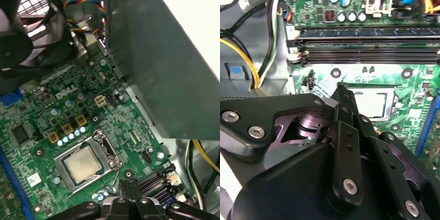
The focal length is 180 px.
Camera distance of the green motherboard located at column 30, row 124?
A: 4.9 cm
B: 21.6 cm
C: 2.4 cm
D: 10.3 cm

B

At what distance from the camera does pixel column 154, row 48 appear?
A: 11.6 cm
B: 2.6 cm
C: 5.5 cm

A

depth from camera for pixel column 157, row 129
A: 22.2 cm
B: 47.9 cm

A

Find out if pixel column 129, row 123 is farther than 50 cm from the camera
A: Yes
B: No

B

In this picture, how far from the camera is pixel column 112, row 51?
A: 21.5 cm
B: 31.1 cm
C: 14.8 cm

A

